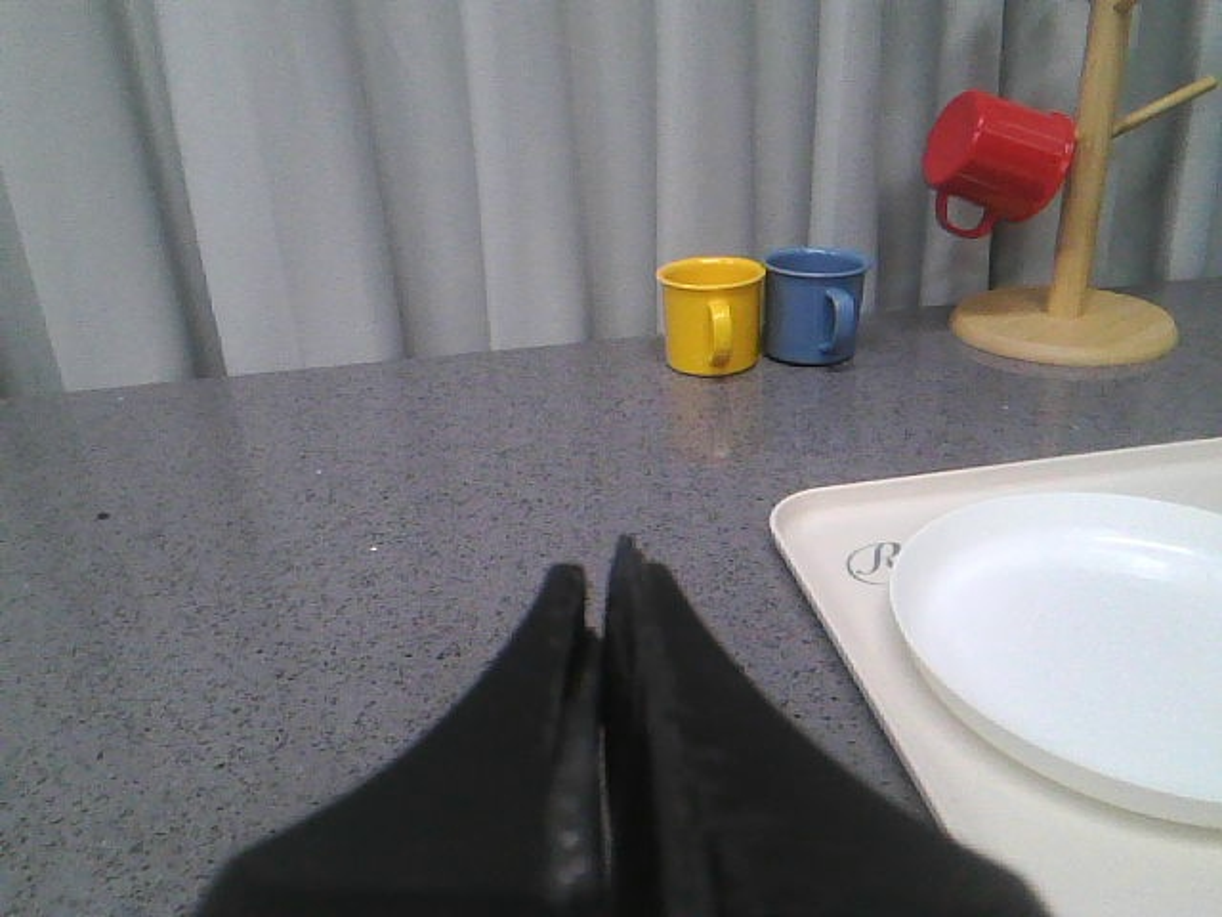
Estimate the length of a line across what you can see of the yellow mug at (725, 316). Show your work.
Actual span: about 6.6 cm
Edges: (665, 316), (760, 316)
Apparent span = 760 - 665 = 95 px
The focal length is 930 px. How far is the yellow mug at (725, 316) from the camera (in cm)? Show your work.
Depth = focal length * actual span / apparent span = 930 * 6.6 / 95 = 64.6 cm
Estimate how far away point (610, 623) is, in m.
0.121
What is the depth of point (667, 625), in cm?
10.0
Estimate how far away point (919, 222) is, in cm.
76.3
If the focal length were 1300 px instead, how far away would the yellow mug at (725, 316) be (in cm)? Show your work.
Depth = focal length * actual span / apparent span = 1300 * 6.6 / 95 = 90.3 cm
